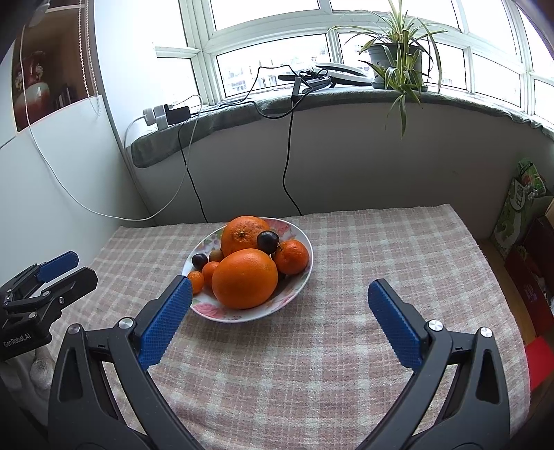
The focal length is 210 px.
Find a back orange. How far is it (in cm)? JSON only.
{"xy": [242, 234], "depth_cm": 26.6}
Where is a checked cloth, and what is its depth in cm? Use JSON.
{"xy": [329, 346], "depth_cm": 18.8}
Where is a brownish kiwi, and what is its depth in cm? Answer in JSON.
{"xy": [215, 255], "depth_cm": 28.4}
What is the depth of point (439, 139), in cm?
35.8
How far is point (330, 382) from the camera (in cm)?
15.3
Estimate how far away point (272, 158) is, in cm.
45.6
